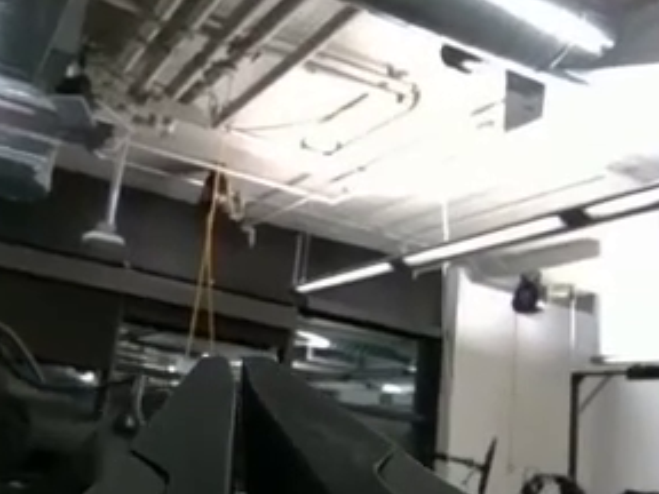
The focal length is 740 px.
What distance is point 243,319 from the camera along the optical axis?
4.991 meters

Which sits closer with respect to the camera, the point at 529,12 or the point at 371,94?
the point at 529,12

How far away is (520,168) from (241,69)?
5.037 feet

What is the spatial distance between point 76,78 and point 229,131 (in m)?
0.888

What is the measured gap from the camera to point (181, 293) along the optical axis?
4875 millimetres

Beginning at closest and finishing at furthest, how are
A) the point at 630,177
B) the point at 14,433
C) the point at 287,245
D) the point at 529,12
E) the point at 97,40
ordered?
1. the point at 14,433
2. the point at 529,12
3. the point at 97,40
4. the point at 630,177
5. the point at 287,245

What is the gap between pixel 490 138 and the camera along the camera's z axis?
380.8 cm

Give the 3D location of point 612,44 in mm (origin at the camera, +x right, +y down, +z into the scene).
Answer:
(858, -629, 2532)

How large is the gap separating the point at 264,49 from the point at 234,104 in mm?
488

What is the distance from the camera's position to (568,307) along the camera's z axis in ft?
16.851

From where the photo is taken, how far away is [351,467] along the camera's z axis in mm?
71

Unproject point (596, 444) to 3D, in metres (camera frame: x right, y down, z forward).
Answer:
(1.431, 1.093, 4.393)

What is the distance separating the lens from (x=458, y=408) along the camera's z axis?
5.006 meters

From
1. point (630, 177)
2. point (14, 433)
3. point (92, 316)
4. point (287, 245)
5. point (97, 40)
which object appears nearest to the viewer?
point (14, 433)

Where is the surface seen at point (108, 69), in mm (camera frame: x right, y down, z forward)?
(-1054, -852, 3433)

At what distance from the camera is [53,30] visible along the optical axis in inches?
111.02

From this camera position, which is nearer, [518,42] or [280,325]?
[518,42]

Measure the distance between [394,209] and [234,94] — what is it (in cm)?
137.0

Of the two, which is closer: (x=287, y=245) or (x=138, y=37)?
(x=138, y=37)

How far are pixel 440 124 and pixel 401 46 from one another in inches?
24.42

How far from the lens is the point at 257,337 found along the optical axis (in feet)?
16.390

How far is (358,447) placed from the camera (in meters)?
0.076

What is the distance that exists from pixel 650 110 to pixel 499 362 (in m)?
2.246
